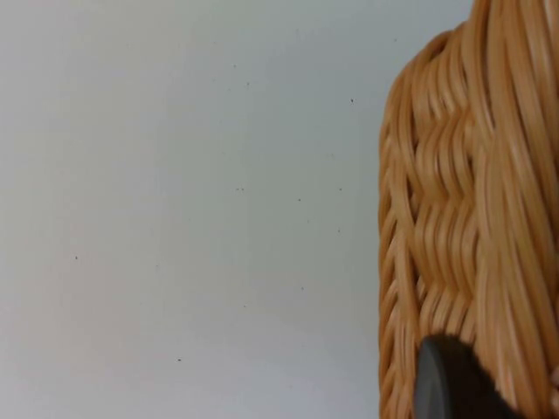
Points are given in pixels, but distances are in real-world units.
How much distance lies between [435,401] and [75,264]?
0.197 metres

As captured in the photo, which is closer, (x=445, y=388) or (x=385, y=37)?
(x=445, y=388)

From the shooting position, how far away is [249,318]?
11.23 inches

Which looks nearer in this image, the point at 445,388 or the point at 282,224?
the point at 445,388

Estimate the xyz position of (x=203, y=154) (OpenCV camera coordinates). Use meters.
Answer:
(-0.041, -0.034, 0.278)

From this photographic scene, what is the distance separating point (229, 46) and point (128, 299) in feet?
0.461

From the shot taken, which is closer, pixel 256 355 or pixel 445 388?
pixel 445 388

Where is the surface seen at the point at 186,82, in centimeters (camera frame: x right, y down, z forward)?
(-4.9, -7.0, 27.5)

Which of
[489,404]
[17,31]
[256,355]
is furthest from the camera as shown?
[256,355]

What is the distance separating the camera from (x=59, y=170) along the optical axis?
0.251 meters

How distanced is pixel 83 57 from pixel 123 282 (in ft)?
0.358

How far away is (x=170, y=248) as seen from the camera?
0.270 m

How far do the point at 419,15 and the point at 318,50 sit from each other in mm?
75

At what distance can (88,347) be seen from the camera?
9.97 inches

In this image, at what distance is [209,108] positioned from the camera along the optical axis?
280mm

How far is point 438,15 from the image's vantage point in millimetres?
336

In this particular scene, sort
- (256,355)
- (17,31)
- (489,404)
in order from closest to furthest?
(489,404)
(17,31)
(256,355)

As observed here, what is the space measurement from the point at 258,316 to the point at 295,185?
0.245 feet

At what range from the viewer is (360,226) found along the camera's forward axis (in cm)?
31.4

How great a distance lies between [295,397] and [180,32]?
203mm

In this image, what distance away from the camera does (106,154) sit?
0.259m

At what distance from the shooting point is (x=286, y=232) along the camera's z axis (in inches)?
11.62

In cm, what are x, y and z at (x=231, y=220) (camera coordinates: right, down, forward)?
(-2.7, 0.1, 28.2)
